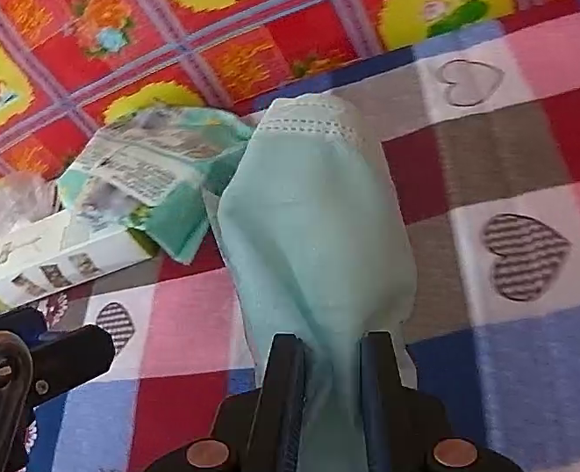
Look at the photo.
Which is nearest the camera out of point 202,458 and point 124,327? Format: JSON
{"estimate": "point 202,458"}
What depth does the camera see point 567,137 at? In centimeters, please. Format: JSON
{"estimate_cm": 30.3}
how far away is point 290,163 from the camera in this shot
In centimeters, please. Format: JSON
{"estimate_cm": 13.5}
